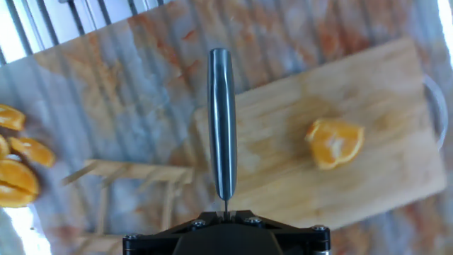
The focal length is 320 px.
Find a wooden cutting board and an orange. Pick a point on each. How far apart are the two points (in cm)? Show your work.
Wooden cutting board: pixel (364, 89), depth ~ 46.3 cm
Orange: pixel (335, 137), depth ~ 42.8 cm
Gap in the image plane ~ 8.6 cm
Depth gap = 46.3 - 42.8 = 3.5 cm
Total distance = sqrt(gap in the image plane**2 + depth gap**2) = sqrt(8.6**2 + 3.5**2) = 9.3 cm
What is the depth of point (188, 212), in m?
0.485
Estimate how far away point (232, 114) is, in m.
0.163
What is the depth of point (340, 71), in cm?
45.9
